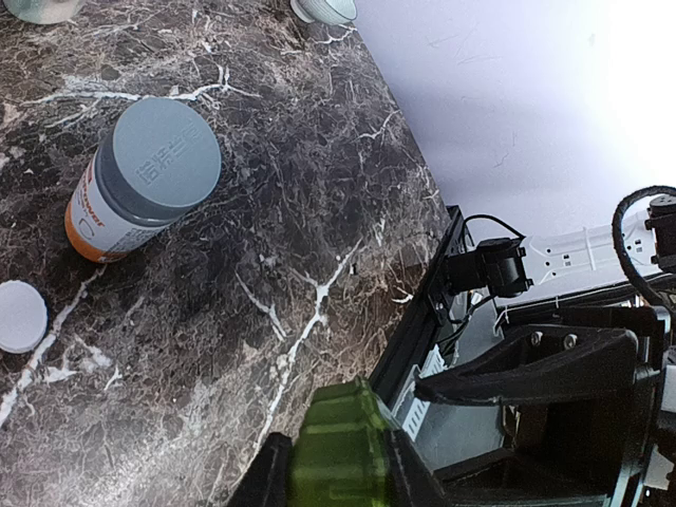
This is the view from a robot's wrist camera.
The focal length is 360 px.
### fingers -> the bottle at (153, 168): lateral, vertical, depth? Answer in mm.
left 71 / up 66 / forward 66

### Say the move that gets the fingers lined up with the small white cap. Answer in mm.
left 130 / up 23

### would 13 mm of forward travel leave the gripper short of the small white cap
Return a boolean.
true

